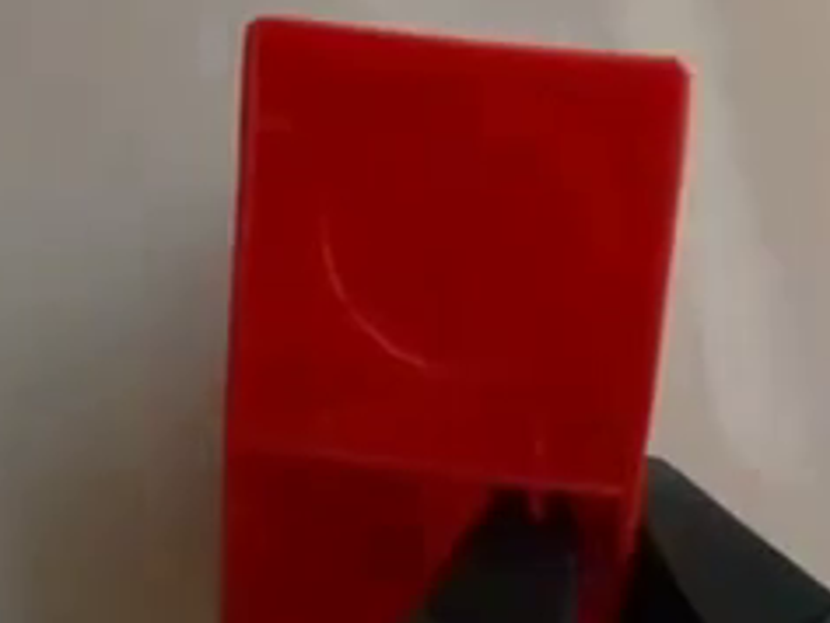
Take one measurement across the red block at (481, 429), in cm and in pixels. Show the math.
Actual size ≈ 3.2 cm
Endpoints: (230, 404), (641, 446)
Size in the image = √((641 - 230)² + (446 - 404)²) = 413 px
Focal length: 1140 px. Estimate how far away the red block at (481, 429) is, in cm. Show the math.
Depth = focal length · actual size / size in the image = 1140 · 3.2 / 413 = 8.8 cm
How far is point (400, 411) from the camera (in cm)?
8.6
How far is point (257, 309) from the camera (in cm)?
8.6
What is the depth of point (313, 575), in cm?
8.9
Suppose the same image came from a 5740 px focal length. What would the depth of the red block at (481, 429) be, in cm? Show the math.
Depth = focal length · actual size / size in the image = 5740 · 3.2 / 413 = 44.5 cm
